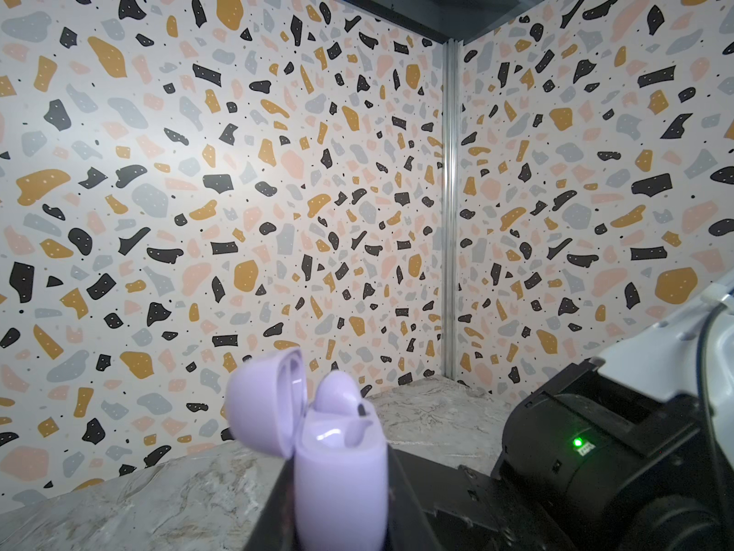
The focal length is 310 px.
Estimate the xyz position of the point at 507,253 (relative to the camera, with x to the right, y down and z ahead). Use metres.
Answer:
(0.376, -0.053, 0.883)

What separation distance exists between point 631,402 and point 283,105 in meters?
0.731

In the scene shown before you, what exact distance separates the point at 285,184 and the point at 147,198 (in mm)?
272

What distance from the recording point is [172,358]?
0.572m

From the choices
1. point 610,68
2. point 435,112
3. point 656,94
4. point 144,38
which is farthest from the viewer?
point 435,112

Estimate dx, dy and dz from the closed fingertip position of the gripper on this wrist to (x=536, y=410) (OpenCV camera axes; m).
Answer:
(0.102, 0.015, 0.087)

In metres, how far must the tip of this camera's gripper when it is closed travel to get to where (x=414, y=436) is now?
0.631

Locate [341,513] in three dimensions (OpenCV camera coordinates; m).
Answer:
(-0.005, 0.044, 0.059)

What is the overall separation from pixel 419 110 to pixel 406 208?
262 millimetres

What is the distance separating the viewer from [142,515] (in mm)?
425

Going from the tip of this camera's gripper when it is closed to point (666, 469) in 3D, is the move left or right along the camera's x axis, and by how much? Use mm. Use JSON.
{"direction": "right", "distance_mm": 124}

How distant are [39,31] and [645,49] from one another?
1055 mm

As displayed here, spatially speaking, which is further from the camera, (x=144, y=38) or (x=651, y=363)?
(x=144, y=38)

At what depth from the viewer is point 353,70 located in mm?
786

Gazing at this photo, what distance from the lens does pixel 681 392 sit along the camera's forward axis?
0.149 metres

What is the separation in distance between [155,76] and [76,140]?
16.8 cm

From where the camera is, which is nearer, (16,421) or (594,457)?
(594,457)

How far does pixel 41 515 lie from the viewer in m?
0.412

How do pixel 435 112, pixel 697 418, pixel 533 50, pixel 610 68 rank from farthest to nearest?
pixel 435 112 > pixel 533 50 > pixel 610 68 > pixel 697 418

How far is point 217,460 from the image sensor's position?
55.5 centimetres

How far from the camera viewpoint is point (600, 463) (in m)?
0.139

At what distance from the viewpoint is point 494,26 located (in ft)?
2.924

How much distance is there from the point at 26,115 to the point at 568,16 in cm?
106.5

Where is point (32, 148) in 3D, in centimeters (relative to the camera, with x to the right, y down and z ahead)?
(-51.7, -18.4, 43.9)

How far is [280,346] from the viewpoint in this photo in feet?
2.321

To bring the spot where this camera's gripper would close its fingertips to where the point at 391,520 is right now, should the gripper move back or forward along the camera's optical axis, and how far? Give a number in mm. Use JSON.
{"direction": "back", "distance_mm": 23}
